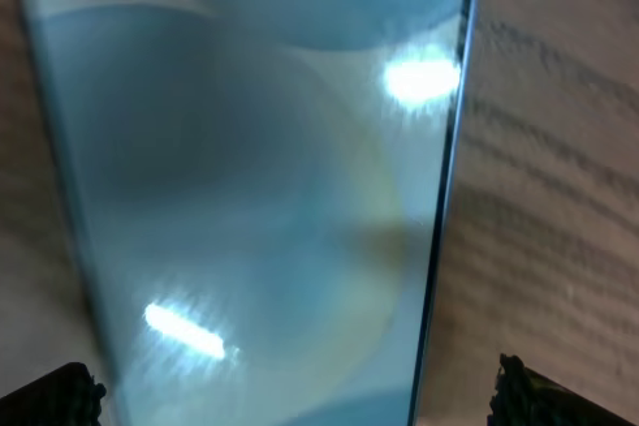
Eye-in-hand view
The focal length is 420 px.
> Give the sideways, vertical and forward/back distances from the fingertips to the phone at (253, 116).
Left 1 cm; up 6 cm; forward 2 cm.
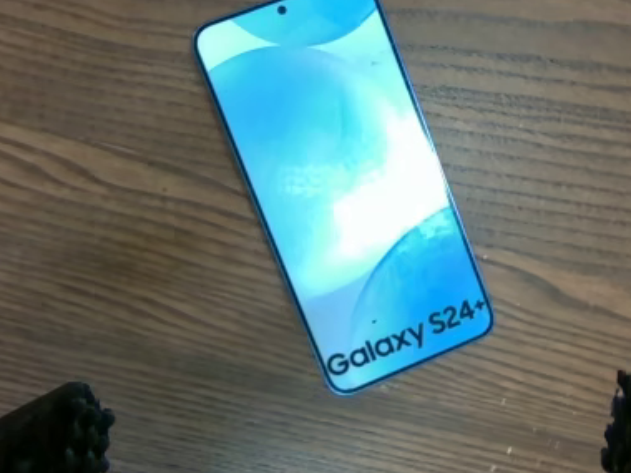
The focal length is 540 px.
> Give the sideways, vertical and forward/back distances from the fingertips to the phone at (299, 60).
Left 2 cm; up 4 cm; forward 15 cm.
